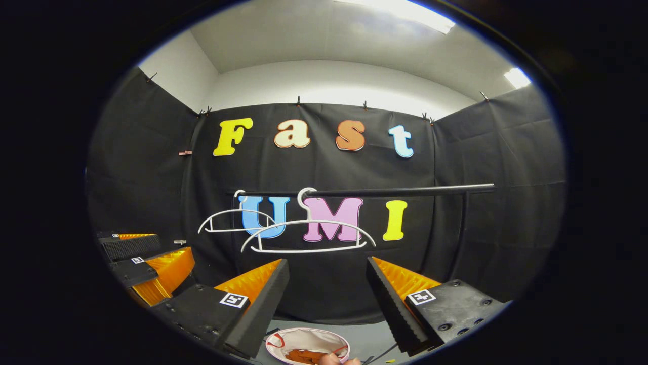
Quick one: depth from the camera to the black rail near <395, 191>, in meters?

0.29 meters

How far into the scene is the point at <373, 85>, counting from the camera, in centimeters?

119 centimeters

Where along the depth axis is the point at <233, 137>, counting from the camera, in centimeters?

91 centimeters

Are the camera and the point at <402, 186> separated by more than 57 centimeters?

Yes

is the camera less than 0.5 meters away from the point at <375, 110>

No

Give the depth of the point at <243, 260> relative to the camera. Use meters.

0.85 meters

